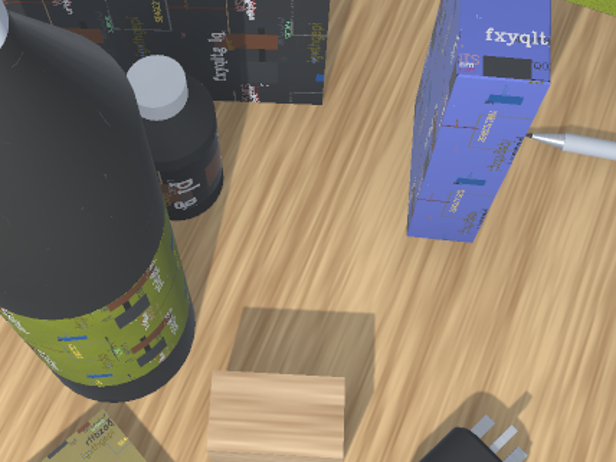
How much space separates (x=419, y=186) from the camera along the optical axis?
20.29 inches

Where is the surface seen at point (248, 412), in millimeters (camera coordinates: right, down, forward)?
(-29, 88, 470)

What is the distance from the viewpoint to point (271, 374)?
477 millimetres

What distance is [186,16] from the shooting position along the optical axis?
0.514 meters

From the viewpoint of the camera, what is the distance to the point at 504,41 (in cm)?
40.9

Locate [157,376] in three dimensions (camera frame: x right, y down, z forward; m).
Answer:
(-0.079, 0.077, 0.508)

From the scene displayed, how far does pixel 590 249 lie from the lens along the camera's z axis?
1.858ft

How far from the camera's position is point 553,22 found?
0.624m

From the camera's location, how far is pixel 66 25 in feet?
1.721

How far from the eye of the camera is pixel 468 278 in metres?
0.558

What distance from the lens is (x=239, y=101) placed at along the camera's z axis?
59.6cm

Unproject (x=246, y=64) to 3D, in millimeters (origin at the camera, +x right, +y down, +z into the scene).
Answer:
(-35, -96, 556)
